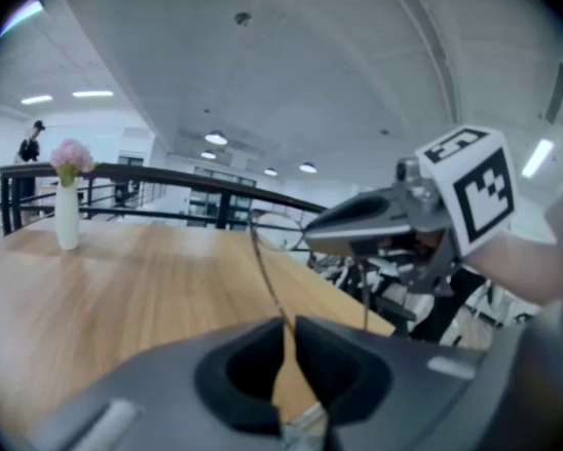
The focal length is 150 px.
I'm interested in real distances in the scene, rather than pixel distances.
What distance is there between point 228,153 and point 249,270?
21.942 ft

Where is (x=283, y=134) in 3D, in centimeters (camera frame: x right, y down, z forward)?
(3.0, -290.2, 457.6)

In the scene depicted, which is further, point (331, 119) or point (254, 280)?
point (331, 119)

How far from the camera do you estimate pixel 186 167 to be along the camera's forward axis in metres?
5.811

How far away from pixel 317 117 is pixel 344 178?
2843 mm

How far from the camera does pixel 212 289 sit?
30.9 cm

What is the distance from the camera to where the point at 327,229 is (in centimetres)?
14.4

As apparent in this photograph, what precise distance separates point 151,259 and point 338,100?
4114 mm

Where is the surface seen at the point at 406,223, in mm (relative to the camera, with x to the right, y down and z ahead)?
(94, -3, 98)

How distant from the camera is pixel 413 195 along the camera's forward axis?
0.104 metres

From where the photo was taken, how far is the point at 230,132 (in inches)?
184.23

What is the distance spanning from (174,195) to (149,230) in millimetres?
6244

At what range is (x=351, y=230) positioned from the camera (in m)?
0.126

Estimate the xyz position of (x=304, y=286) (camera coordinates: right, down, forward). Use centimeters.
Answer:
(6.6, 17.3, 41.7)

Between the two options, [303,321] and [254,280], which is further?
[254,280]

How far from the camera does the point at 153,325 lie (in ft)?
0.571

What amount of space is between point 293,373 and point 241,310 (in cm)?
14.8

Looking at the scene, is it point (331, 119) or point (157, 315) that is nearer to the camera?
point (157, 315)

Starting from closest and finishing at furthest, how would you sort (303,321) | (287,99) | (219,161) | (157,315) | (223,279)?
(303,321) < (157,315) < (223,279) < (287,99) < (219,161)

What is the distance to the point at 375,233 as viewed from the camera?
0.364ft

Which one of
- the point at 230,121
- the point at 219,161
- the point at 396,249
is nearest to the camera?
the point at 396,249

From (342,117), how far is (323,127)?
0.690 metres

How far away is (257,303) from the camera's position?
0.989 ft
